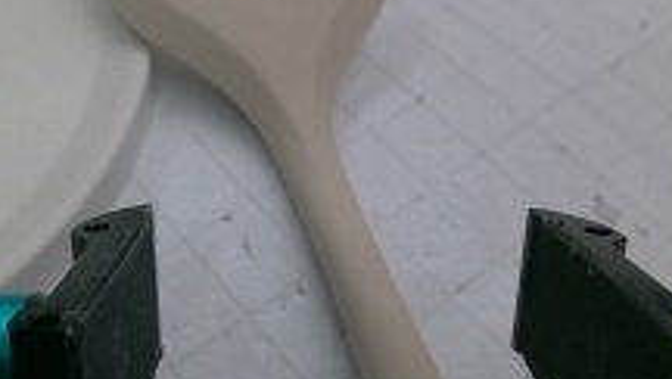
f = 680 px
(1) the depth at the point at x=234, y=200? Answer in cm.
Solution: The depth is 16.3 centimetres.
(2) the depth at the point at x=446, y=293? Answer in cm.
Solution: The depth is 15.6 centimetres.
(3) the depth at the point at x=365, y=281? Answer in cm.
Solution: The depth is 14.4 centimetres.
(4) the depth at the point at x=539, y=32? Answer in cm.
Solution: The depth is 22.1 centimetres.
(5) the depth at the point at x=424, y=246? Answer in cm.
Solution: The depth is 16.3 centimetres.
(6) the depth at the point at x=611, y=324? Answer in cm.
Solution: The depth is 8.3 centimetres.
